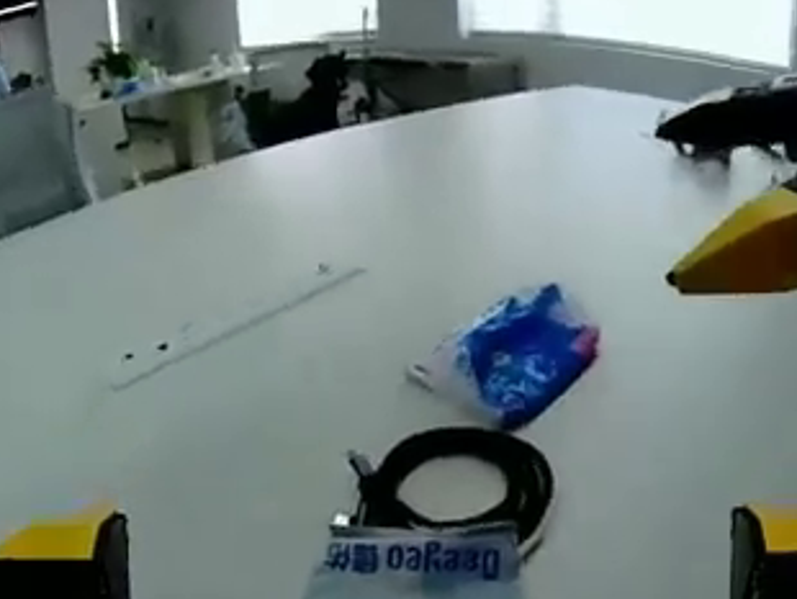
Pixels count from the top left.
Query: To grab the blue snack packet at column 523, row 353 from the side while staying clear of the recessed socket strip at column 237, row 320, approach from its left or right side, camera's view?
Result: Right.
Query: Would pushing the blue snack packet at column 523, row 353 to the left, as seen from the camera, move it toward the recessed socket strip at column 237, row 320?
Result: Yes.
